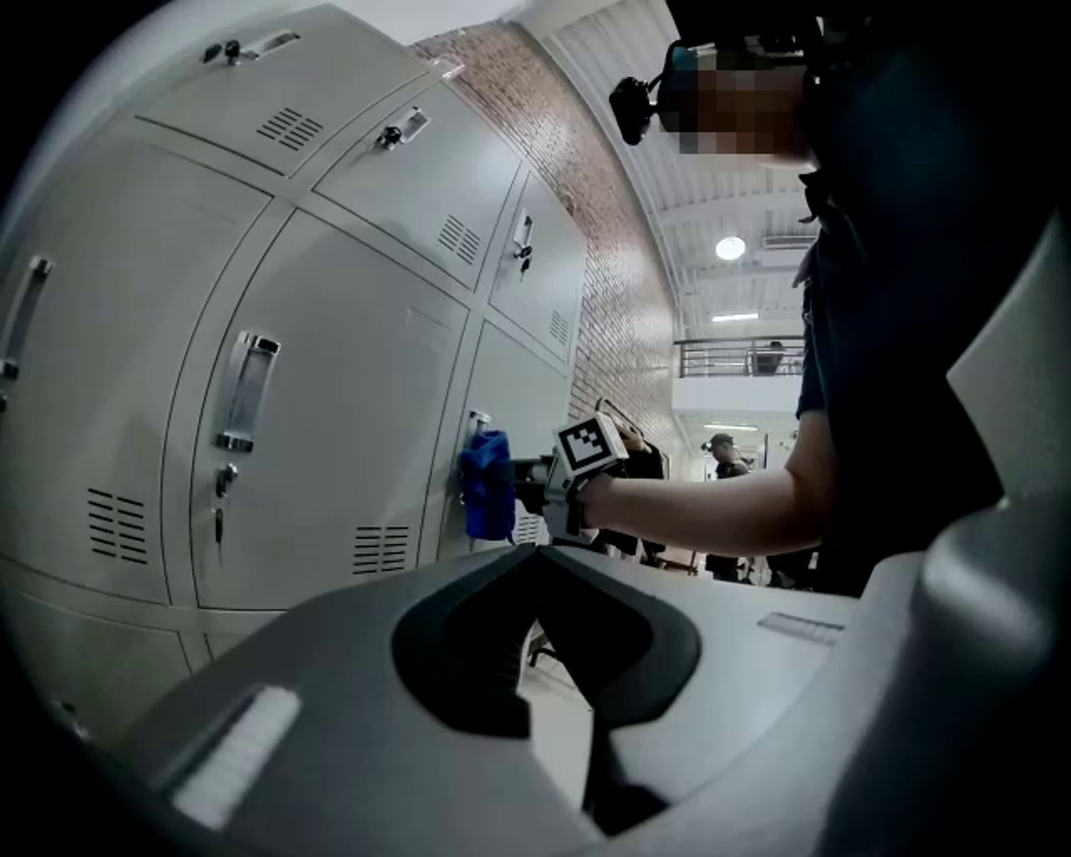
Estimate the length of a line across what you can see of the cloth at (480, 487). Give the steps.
True span ≈ 7.7 cm
Edges: (461, 487), (514, 487)
Apparent span = 514 - 461 = 53 px
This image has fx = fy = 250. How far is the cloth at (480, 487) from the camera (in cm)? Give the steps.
Distance = focal length * true span / apparent span = 250 * 7.7 / 53 = 36.3 cm
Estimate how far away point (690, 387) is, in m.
4.805
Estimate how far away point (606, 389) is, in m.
2.050
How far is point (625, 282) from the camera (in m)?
2.451
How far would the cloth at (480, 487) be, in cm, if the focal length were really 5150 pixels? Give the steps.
Distance = focal length * true span / apparent span = 5150 * 7.7 / 53 = 748.2 cm
